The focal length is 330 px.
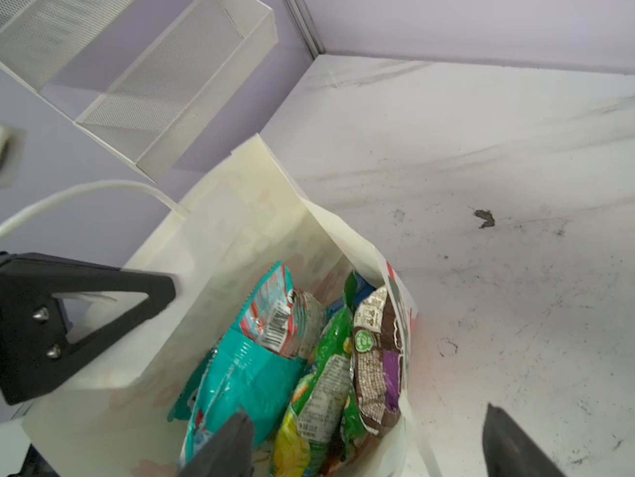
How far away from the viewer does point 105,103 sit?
1.864ft

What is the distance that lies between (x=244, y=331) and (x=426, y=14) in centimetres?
61.2

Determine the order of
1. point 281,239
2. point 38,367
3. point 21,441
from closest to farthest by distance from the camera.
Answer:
point 38,367 < point 281,239 < point 21,441

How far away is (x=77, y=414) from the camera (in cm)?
22.2

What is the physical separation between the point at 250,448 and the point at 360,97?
2.133 ft

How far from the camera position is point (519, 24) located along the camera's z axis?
478mm

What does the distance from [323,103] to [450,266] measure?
45.1 cm

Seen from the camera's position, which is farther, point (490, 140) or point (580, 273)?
point (490, 140)

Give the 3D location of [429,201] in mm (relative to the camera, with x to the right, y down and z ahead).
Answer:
(167, -52, 465)

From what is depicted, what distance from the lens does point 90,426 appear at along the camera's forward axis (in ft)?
0.744

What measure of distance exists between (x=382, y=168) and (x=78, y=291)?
43.5cm

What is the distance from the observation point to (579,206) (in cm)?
36.1

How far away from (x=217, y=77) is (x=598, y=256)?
56.9cm

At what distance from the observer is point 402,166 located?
1.702 ft

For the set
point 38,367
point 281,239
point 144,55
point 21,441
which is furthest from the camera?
point 144,55

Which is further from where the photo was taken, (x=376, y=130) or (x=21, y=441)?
(x=376, y=130)

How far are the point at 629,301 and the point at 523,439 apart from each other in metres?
0.354

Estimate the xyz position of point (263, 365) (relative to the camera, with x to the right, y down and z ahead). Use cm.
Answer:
(-3.4, 7.9, 22.5)

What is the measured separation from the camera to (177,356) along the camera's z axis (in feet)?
0.851

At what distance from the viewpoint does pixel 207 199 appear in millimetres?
229

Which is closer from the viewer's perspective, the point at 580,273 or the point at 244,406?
the point at 244,406

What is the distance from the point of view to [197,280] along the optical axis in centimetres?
24.4

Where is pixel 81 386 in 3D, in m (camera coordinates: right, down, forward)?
(-0.141, 0.084, 0.223)
